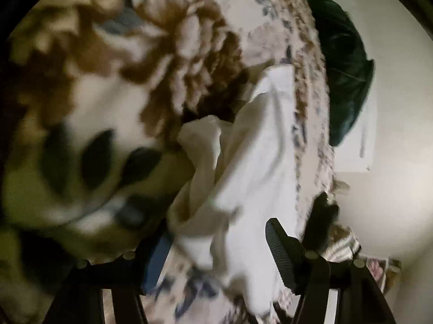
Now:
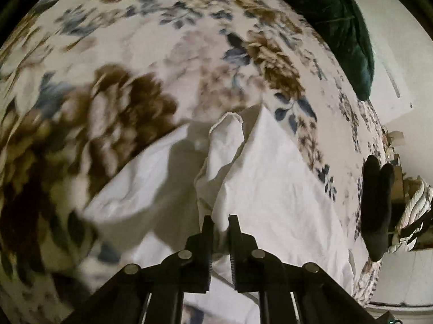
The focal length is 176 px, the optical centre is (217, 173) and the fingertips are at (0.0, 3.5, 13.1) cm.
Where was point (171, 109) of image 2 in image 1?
[243, 80]
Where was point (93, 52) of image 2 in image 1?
out of view
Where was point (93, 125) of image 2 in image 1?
[185, 42]
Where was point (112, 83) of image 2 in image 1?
[208, 17]
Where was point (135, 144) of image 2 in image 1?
[208, 90]
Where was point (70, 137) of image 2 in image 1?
[148, 33]
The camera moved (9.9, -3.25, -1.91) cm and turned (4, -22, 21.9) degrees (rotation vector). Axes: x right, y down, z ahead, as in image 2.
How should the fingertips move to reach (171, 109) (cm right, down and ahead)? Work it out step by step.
In image 1: (243, 80)
Lens distortion: significant, but it mostly cancels in the depth
Without the rotation = (243, 80) rotated by (-4, 22, -21.9) degrees = (276, 71)
Parallax in x = 276 − 171 = 105 px
Pixels from centre = 276 − 217 = 59 px
Depth = (focal length × move right − pixels from centre × move ahead) / parallax = (176 × 9.9 − 59 × (-1.91)) / 105 = (1742.4 − (-112.69)) / 105 = 1855.09 / 105 = 17.7 cm
Right of the camera ≈ -5.0 cm
Down from the camera ≈ -6.9 cm
From the fingertips = (right, down, depth) − fingertips = (-5.0, -6.9, 17.7) − (0.0, 3.5, 13.1) = (-5.0, -10.4, 4.6) cm
Would the fingertips close on that exact spot? no
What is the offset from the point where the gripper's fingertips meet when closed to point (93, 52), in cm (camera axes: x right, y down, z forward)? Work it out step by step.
In image 1: out of view, so can't triangulate
Depth ≈ 13.2 cm
Right of the camera ≈ -15.1 cm
Down from the camera ≈ -14.8 cm
From the fingertips = (right, down, depth) − fingertips = (-15.1, -14.8, 13.2) − (0.0, 3.5, 13.1) = (-15.1, -18.3, 0.1) cm
Would the fingertips close on that exact spot? no
